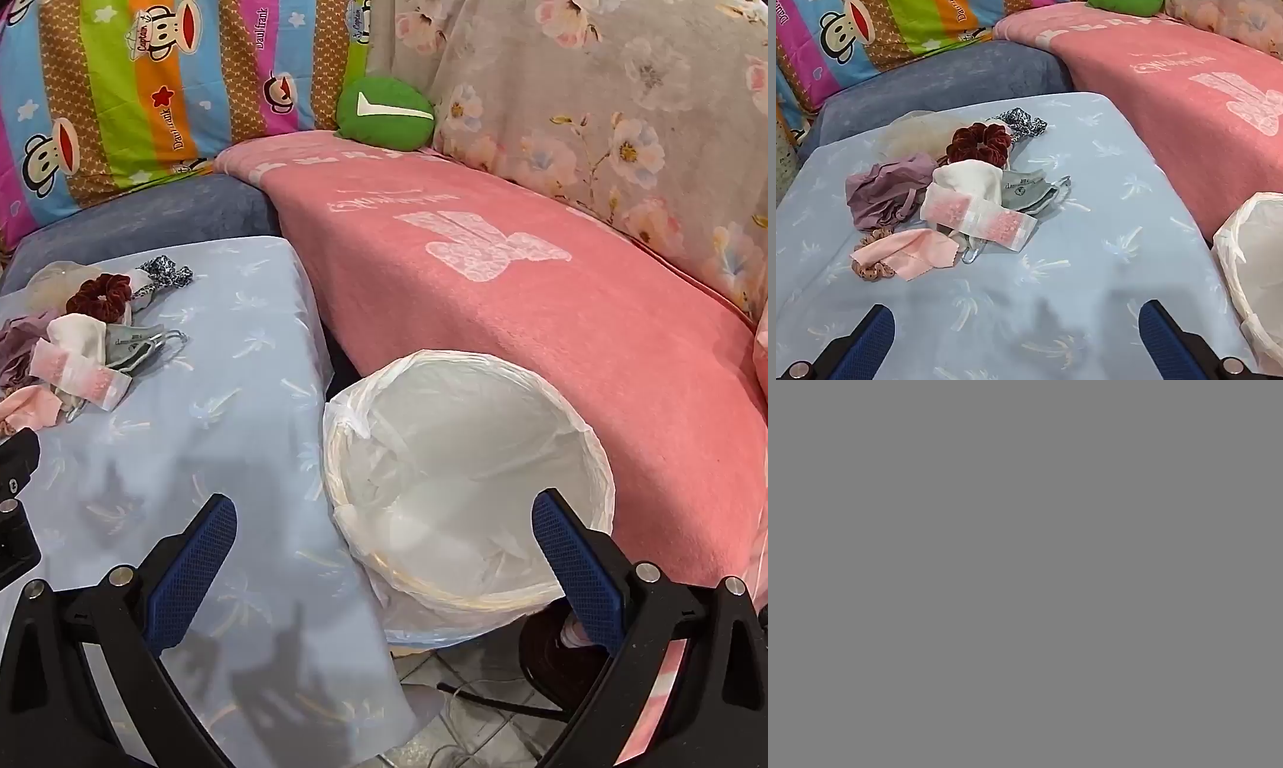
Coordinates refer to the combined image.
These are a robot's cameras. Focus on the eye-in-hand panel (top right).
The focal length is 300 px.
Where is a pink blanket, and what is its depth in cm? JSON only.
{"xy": [1229, 128], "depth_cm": 37.4}
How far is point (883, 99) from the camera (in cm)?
69.1
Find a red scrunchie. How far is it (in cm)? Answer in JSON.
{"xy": [979, 142], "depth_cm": 35.9}
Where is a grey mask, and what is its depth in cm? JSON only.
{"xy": [1035, 190], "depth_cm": 34.8}
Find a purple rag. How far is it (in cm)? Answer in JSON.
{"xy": [886, 195], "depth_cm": 34.3}
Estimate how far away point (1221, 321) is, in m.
0.220
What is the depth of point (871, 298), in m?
0.291
